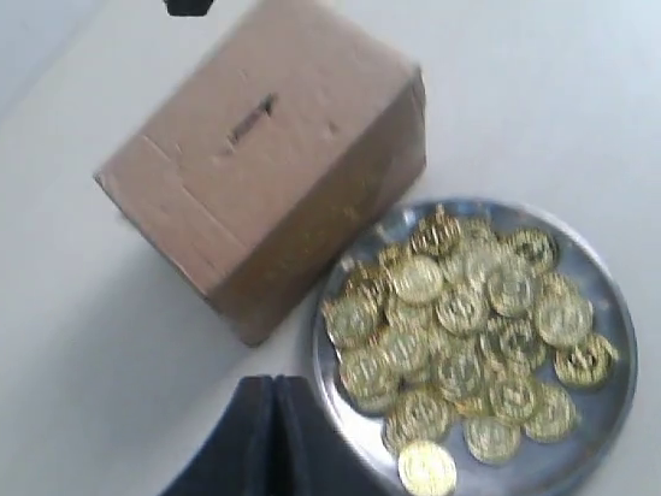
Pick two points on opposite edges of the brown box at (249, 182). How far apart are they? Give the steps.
True size ≈ 19.5 cm
Edges: (173, 263), (382, 44)
Size in the image = √((382 - 173)² + (263 - 44)²) = 303 px
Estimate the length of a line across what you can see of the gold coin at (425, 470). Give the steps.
True size ≈ 3.5 cm
Edges: (399, 470), (455, 470)
Size in the image = 455 - 399 = 56 px
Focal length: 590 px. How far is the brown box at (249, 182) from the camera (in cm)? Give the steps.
Depth = focal length × true size / size in the image = 590 × 19.5 / 303 = 38.0 cm
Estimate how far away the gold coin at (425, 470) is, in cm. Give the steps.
Depth = focal length × true size / size in the image = 590 × 3.5 / 56 = 36.9 cm
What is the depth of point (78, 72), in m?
0.62
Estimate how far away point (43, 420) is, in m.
0.48
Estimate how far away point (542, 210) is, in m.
0.42
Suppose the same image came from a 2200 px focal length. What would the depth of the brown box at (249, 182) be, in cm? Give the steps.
Depth = focal length × true size / size in the image = 2200 × 19.5 / 303 = 141.6 cm
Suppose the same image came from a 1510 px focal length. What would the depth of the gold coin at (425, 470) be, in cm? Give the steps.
Depth = focal length × true size / size in the image = 1510 × 3.5 / 56 = 94.4 cm
